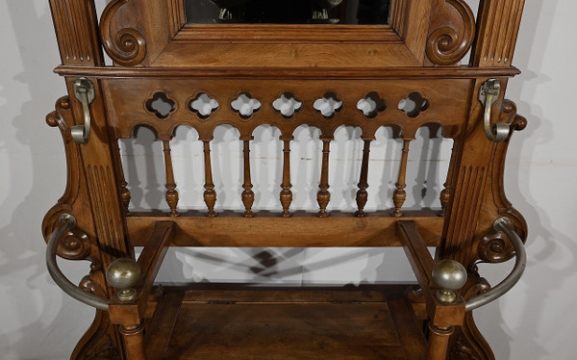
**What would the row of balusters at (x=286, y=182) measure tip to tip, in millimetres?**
820

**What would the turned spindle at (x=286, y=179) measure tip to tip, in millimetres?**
194

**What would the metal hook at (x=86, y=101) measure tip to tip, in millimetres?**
144

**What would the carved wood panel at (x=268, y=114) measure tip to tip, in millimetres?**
836

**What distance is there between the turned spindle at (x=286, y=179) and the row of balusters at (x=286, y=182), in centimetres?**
0.8

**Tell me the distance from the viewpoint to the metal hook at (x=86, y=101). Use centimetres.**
135.5

